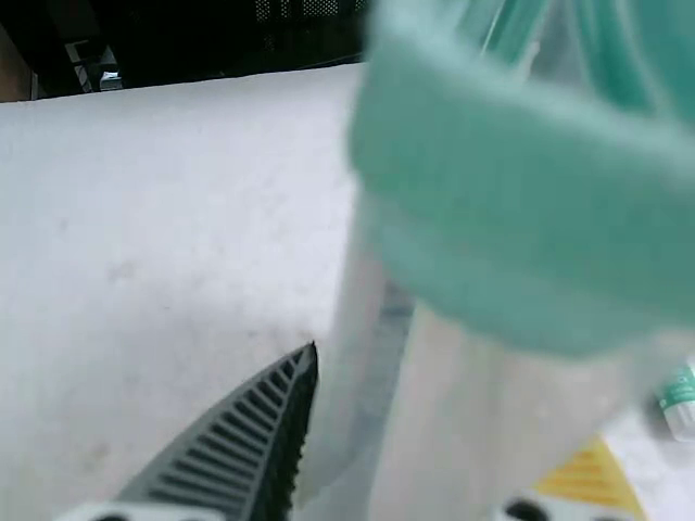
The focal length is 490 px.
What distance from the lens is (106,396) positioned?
0.813ft

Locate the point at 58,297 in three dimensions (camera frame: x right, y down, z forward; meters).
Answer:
(-0.168, 0.020, 0.287)

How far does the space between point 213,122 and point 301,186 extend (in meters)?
0.111

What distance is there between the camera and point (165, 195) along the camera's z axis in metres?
0.347

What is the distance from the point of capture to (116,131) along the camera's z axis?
39.6cm

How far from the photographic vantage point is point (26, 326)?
274 mm

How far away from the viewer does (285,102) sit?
43.1 cm

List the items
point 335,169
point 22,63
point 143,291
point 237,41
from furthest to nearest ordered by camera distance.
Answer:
point 22,63
point 237,41
point 335,169
point 143,291

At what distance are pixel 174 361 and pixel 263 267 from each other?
78 millimetres

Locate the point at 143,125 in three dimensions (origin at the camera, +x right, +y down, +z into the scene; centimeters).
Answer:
(-16.6, -11.2, 40.3)

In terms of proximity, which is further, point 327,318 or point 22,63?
point 22,63

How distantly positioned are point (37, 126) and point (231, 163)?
16.8cm

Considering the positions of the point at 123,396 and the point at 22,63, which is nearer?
the point at 123,396

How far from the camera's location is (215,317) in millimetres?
280

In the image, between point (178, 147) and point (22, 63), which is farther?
point (22, 63)

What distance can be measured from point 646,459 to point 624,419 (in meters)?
0.020

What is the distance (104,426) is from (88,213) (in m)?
0.159

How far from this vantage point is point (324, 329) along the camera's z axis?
10.93 inches

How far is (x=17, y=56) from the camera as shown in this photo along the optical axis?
49.19 inches

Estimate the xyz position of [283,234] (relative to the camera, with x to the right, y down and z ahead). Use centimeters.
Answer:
(-4.2, -1.8, 32.5)

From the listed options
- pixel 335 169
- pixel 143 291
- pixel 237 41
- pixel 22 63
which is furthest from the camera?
pixel 22 63

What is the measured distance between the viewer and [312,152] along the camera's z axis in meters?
0.384

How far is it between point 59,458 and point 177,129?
0.264m
